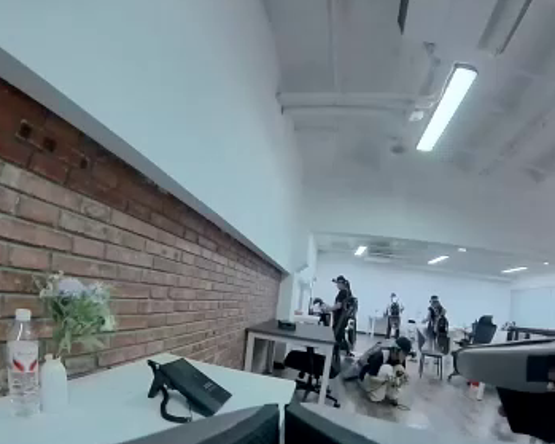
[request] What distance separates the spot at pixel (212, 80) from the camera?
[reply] 105.4 centimetres
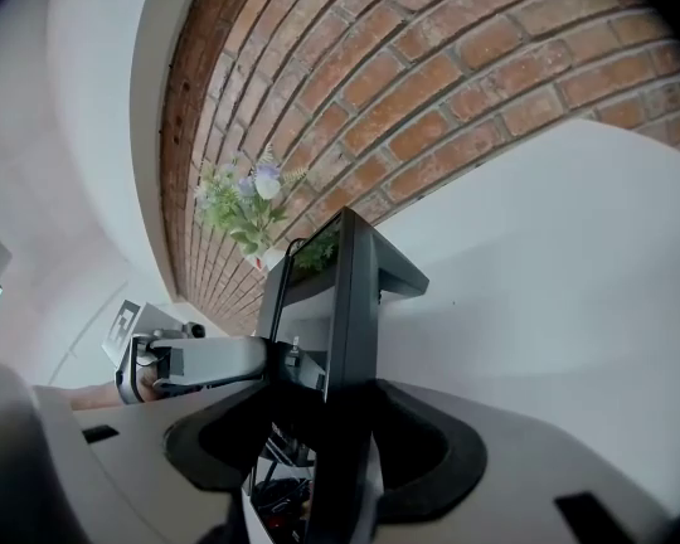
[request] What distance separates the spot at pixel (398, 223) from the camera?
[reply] 36.5 centimetres
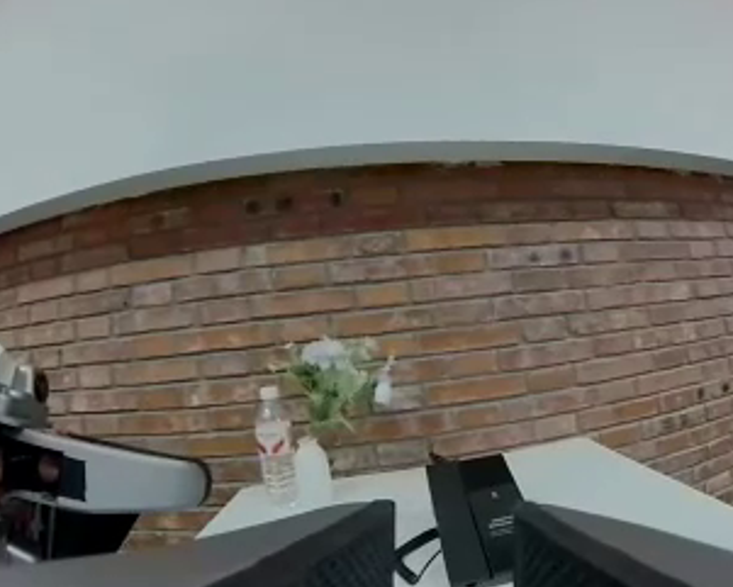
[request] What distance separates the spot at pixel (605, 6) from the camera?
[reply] 74.8 centimetres
